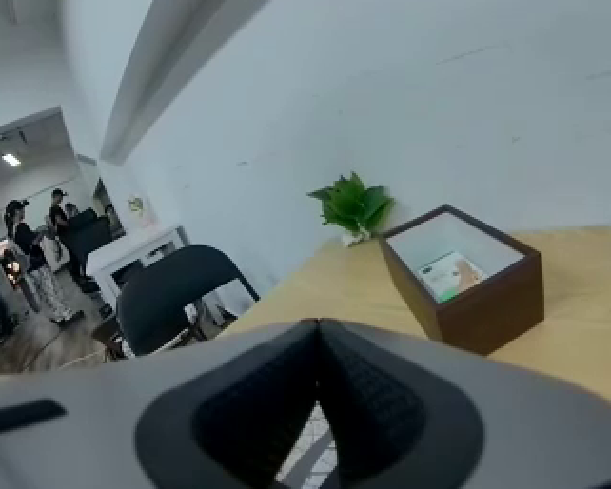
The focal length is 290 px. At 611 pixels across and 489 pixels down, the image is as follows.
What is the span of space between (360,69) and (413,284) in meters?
0.420

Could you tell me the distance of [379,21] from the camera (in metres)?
0.404

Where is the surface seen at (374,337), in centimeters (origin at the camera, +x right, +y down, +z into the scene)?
(2.3, 3.2, 9.8)

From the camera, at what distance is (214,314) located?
229.4 centimetres

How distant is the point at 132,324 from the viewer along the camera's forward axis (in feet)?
3.098

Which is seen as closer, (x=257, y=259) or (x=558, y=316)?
(x=558, y=316)

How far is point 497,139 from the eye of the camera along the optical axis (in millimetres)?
390

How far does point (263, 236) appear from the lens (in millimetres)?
1110

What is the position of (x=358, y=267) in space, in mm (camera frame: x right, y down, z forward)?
(110, 49, 598)

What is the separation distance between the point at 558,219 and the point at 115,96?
1744mm

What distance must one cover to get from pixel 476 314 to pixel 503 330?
0.169 ft

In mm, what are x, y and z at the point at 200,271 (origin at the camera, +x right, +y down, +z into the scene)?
(-402, 111, 1098)

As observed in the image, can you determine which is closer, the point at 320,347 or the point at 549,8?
the point at 320,347

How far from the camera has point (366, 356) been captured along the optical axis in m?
0.086

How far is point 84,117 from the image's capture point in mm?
2461

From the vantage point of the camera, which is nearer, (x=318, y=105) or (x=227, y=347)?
(x=227, y=347)

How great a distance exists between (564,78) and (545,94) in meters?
0.036

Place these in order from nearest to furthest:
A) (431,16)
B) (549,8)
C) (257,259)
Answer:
(549,8) < (431,16) < (257,259)

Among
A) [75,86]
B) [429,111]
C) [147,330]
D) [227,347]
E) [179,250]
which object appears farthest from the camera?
[75,86]

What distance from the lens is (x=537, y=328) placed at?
286 millimetres

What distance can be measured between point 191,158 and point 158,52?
0.495 m

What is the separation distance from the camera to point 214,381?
7.3 cm

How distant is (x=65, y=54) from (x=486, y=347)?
151.67 inches
